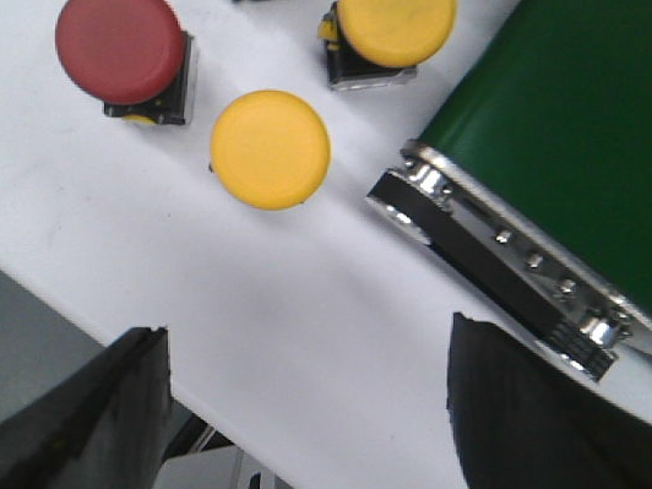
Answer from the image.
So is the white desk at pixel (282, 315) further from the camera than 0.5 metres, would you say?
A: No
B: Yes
A: No
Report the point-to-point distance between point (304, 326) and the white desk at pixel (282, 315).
0.011 metres
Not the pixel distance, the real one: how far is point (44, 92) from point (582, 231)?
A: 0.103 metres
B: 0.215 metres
B: 0.215 metres
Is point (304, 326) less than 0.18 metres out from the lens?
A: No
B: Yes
A: No
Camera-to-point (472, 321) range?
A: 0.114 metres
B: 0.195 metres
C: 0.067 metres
A: 0.114 metres
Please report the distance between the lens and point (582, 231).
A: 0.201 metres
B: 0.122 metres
A: 0.201 metres
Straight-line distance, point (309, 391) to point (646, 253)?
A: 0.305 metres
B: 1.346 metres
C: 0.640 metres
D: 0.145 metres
D: 0.145 metres
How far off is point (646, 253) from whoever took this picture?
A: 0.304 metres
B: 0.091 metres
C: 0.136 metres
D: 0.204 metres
D: 0.204 metres
